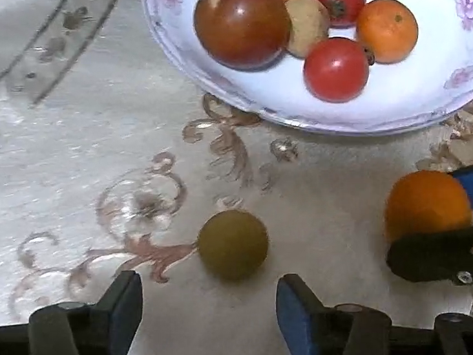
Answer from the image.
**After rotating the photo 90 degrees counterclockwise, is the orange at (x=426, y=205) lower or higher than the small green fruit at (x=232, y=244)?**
higher

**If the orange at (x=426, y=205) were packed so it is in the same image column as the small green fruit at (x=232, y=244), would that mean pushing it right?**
no

